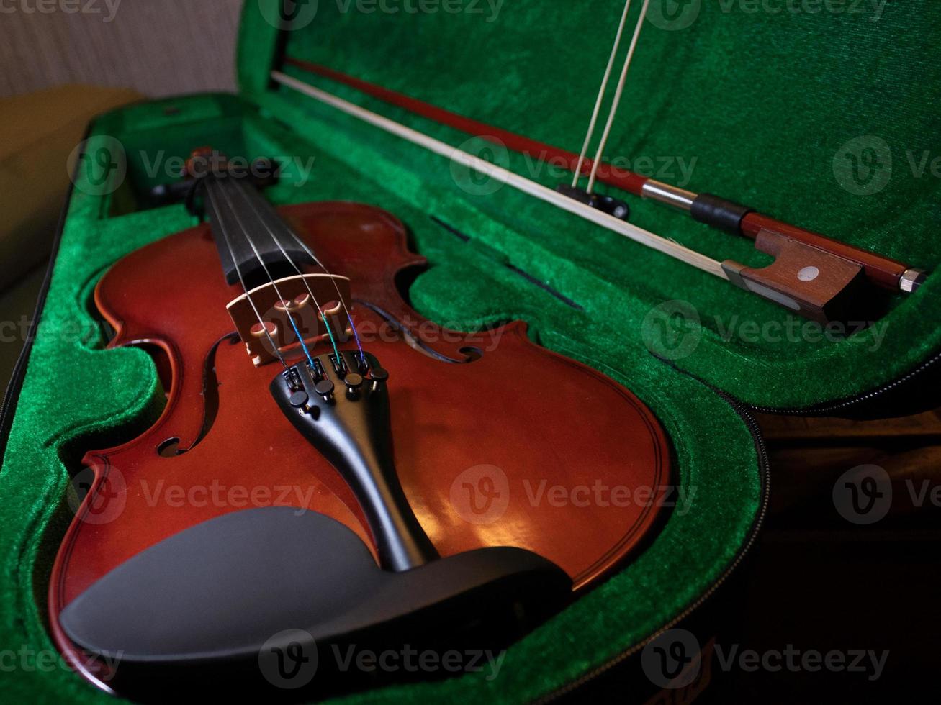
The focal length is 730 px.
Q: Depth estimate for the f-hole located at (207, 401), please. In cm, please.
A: about 24.9 cm
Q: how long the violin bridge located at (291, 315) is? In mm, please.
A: about 42 mm
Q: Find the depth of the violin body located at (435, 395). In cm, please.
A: about 23.5 cm
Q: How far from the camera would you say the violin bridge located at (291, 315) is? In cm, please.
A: about 26.2 cm
